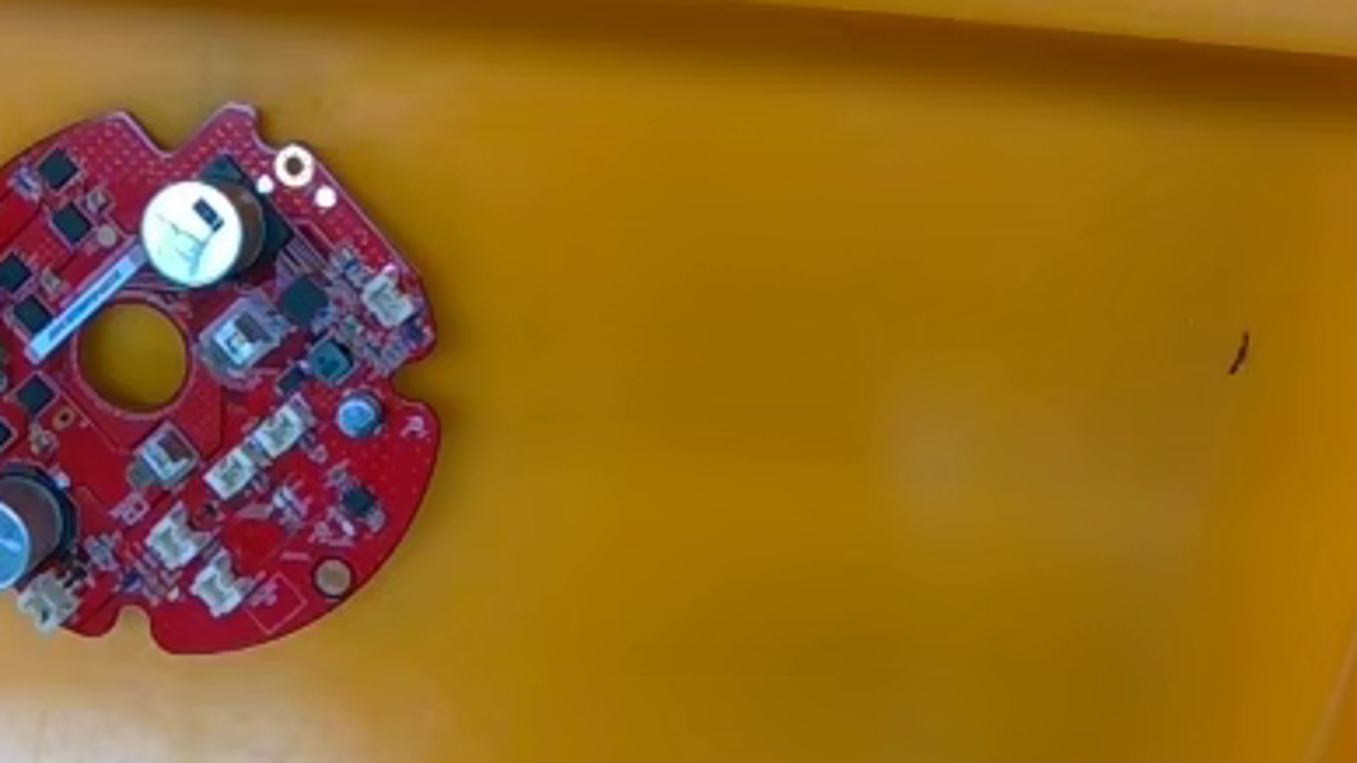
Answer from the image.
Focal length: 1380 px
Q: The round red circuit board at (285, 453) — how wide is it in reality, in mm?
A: 91 mm
